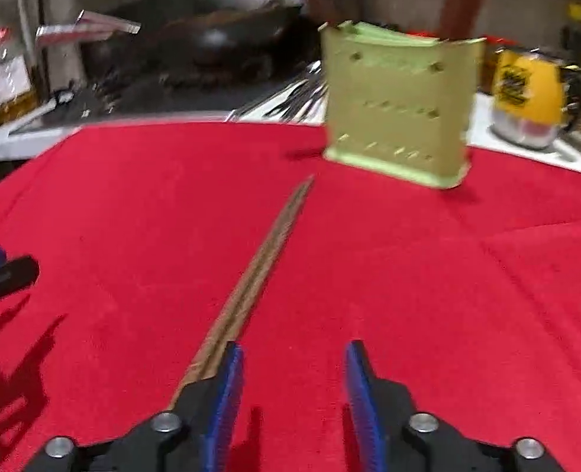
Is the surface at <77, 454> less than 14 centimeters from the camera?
yep
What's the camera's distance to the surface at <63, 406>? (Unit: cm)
about 15.1 centimeters
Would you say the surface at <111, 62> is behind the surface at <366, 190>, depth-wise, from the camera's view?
yep
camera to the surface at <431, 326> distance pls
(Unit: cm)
about 18.5 centimeters
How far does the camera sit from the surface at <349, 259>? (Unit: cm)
about 23.6 centimeters
